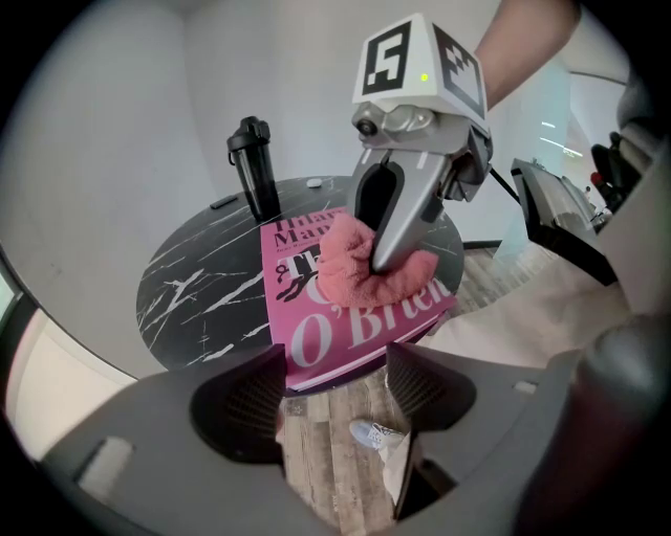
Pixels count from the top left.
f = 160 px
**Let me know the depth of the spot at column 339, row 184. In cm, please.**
The depth is 51.7 cm.

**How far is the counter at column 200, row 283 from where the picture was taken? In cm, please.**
Somewhere near 20.2 cm.

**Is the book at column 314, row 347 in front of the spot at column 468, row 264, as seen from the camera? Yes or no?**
Yes.

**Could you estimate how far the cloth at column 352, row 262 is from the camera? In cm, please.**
It's roughly 11.7 cm from the lens.

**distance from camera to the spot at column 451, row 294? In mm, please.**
That's 128 mm.

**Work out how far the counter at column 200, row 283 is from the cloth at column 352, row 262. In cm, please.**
Looks like 23.8 cm.

